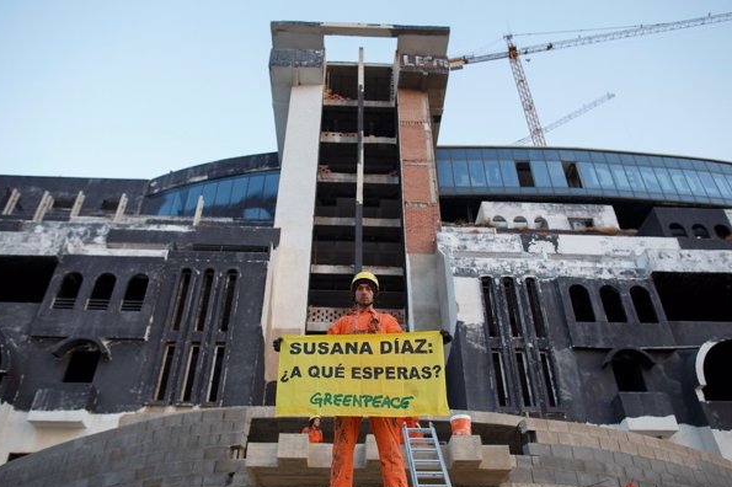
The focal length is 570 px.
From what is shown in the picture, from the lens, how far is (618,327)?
23.0 metres

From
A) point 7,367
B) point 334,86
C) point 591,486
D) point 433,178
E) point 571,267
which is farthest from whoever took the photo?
point 334,86

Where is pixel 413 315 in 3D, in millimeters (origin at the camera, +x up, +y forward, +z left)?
(-3447, 27551, -2298)

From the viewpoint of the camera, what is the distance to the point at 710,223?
33520 millimetres

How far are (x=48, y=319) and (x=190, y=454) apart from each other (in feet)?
44.2

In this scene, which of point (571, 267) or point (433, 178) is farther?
point (433, 178)

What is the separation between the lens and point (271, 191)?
39096 mm

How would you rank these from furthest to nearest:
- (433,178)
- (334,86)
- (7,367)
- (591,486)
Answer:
(334,86)
(433,178)
(7,367)
(591,486)

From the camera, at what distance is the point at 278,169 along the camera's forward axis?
4006 centimetres

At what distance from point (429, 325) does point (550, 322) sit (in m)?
6.19

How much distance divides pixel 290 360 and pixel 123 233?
20.1 metres

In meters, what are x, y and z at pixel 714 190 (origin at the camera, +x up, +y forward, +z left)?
(3.84, 41.06, -24.94)

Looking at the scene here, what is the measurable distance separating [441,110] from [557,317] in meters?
19.8

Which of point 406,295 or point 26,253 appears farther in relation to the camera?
point 406,295

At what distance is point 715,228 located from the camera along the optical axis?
33580 millimetres

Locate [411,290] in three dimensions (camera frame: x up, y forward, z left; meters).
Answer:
(-2.32, 28.19, -2.23)

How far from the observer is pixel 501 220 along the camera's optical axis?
111 ft

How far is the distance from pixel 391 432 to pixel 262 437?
5838 millimetres

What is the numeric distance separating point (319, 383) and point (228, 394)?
14.0 metres

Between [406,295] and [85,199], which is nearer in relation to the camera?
[406,295]

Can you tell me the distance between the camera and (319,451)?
9.13m

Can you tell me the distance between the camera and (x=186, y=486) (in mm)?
11316

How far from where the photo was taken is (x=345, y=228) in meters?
32.5
